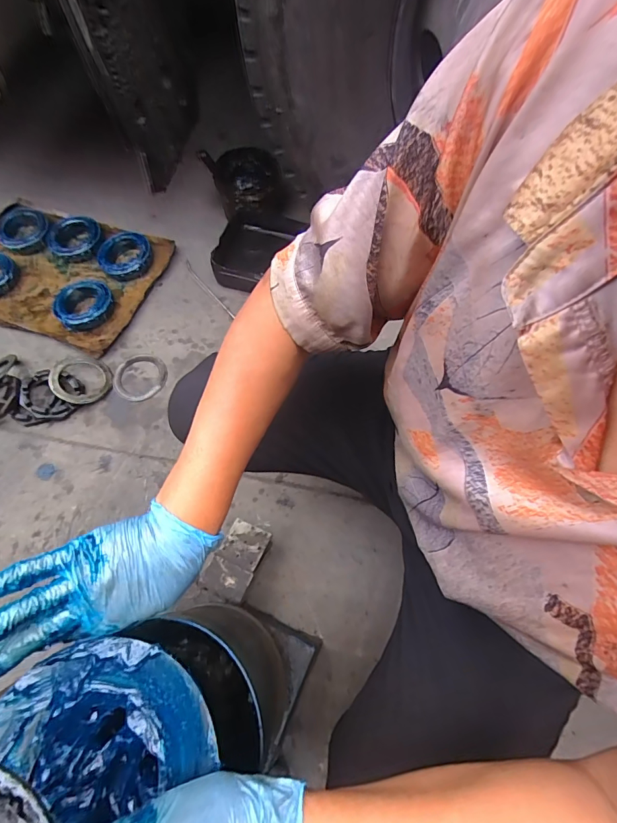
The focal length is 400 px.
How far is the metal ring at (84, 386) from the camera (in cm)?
90.5
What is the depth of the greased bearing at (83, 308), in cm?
99.7
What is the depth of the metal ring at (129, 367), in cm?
92.8
